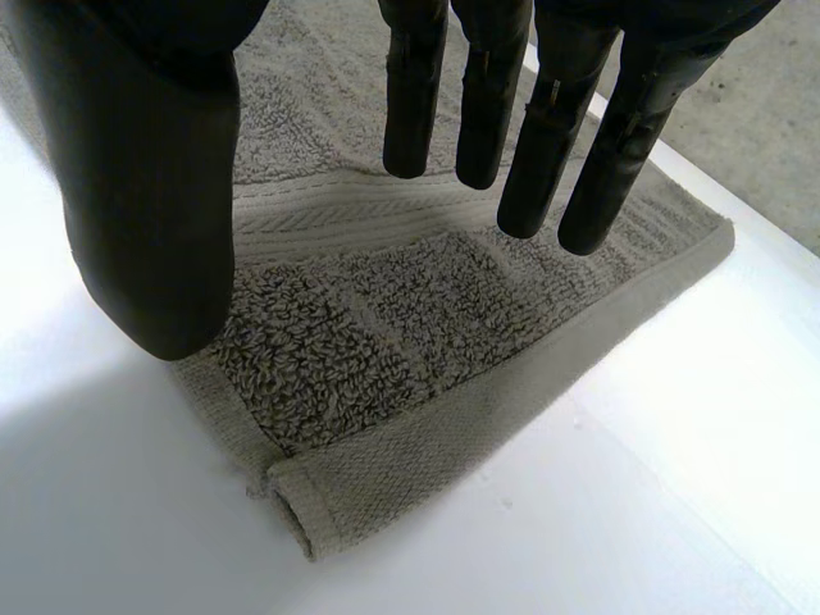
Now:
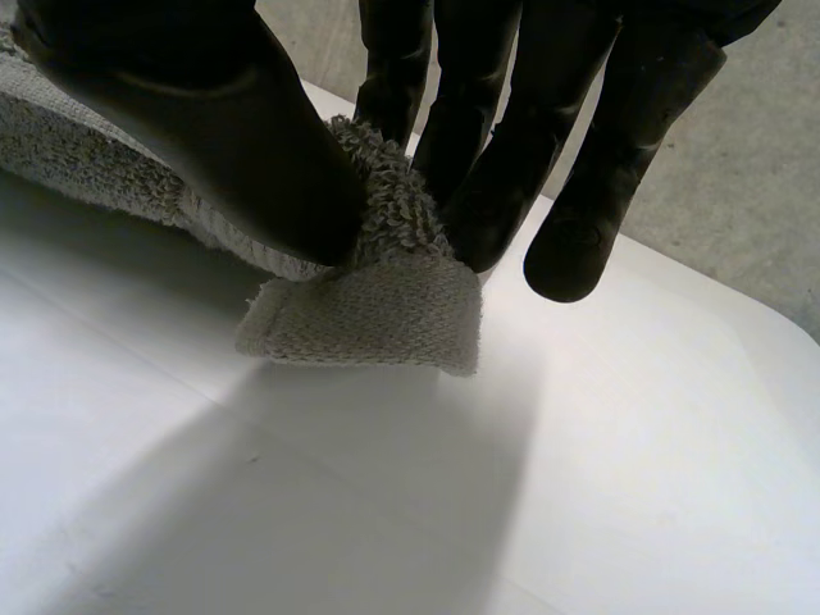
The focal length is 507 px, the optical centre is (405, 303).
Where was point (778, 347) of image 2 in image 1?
out of view
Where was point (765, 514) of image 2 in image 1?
out of view
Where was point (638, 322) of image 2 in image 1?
out of view
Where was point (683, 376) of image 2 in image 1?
out of view
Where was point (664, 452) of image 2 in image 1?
out of view
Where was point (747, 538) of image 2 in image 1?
out of view
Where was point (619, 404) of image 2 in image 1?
out of view
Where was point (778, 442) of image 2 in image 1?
out of view
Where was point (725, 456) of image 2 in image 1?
out of view
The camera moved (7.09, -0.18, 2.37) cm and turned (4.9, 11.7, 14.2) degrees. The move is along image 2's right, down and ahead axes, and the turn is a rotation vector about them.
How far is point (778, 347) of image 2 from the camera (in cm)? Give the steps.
Match in image 1: out of view, so can't triangulate
Depth by eye ≈ 44.0 cm
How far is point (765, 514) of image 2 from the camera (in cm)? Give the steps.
Match in image 1: out of view, so can't triangulate
Depth by eye ≈ 20.6 cm
